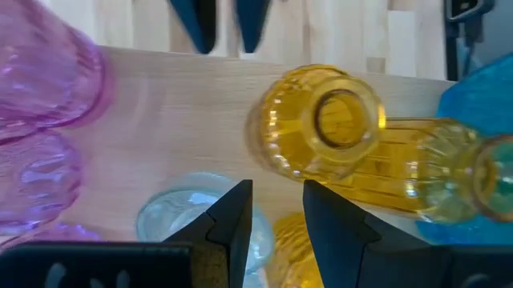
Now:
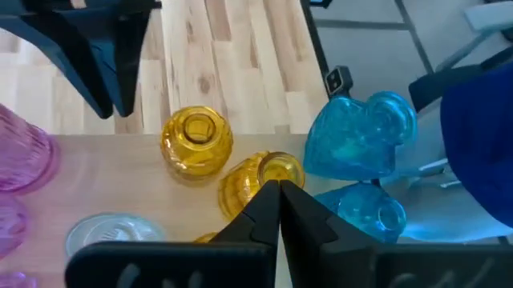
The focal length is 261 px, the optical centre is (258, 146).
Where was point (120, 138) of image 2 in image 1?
[189, 60]
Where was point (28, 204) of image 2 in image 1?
[78, 144]
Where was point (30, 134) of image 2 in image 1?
[72, 44]
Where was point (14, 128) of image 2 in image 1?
[49, 35]
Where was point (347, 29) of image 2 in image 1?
out of view
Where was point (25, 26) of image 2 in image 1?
moved
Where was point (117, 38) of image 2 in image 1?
out of view
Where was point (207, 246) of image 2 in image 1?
on the gripper
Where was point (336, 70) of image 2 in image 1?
out of view
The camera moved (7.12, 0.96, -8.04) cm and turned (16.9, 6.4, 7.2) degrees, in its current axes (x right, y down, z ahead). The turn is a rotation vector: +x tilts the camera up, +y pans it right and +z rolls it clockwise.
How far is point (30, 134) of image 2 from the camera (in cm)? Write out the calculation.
Match in image 1: (72, 44)
Lens distortion: small
With the camera's turn undone = (72, 44) rotated by (-16.9, -6.4, -7.2) degrees = (30, 146)
Disparity in y = 146 - 134 = 12 px
Pixels from centre = 146 - 146 = 0 px
Depth = (focal length × move down - pixels from centre × move ahead) / disparity = (261 × 0.96 - 0 × (-8.04)) / 12 = (250.56 - 0) / 12 = 250.56 / 12 = 20.9 cm
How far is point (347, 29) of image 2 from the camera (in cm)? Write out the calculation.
Match in image 1: out of view, so can't triangulate
Depth ≈ 191.3 cm
